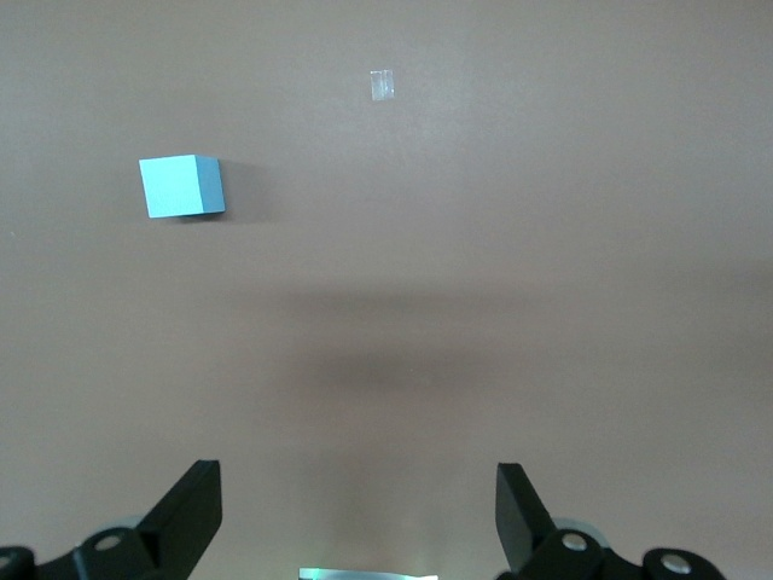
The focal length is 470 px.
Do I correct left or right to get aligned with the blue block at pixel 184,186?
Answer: left
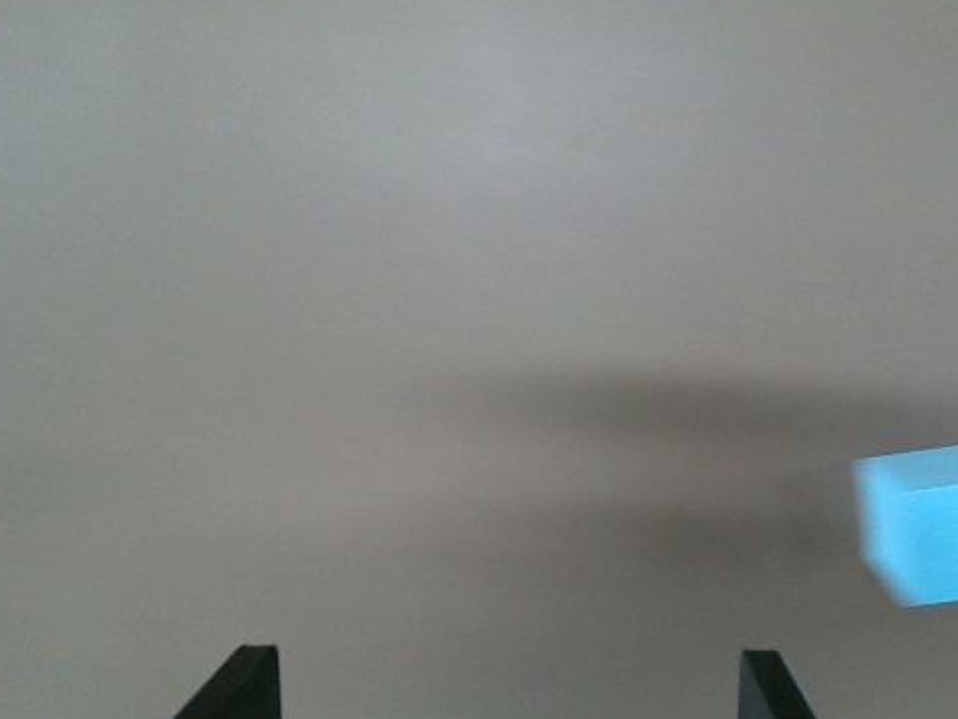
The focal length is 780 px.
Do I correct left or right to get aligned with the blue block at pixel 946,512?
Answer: right
